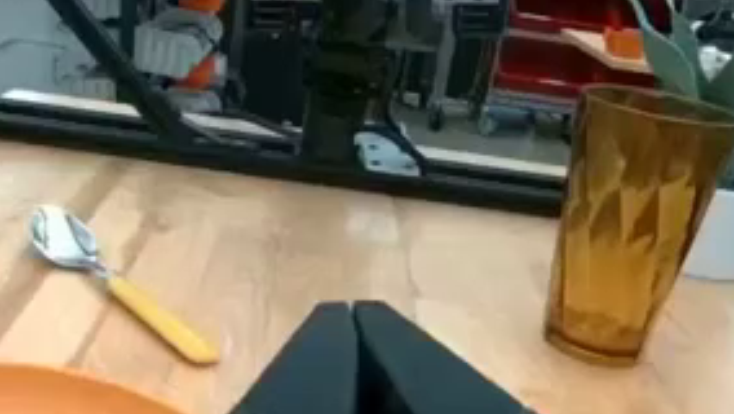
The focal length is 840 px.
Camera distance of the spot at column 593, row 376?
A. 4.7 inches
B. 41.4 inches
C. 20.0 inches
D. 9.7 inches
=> C.
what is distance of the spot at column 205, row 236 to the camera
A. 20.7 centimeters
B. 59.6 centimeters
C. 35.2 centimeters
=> B.
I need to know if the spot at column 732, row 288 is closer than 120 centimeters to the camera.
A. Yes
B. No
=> A.
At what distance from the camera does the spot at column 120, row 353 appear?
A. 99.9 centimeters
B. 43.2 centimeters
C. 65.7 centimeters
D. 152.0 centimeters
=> B.
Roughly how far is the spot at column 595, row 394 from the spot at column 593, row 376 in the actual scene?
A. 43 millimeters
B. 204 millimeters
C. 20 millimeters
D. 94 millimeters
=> C.
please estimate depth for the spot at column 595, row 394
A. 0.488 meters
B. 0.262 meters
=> A.
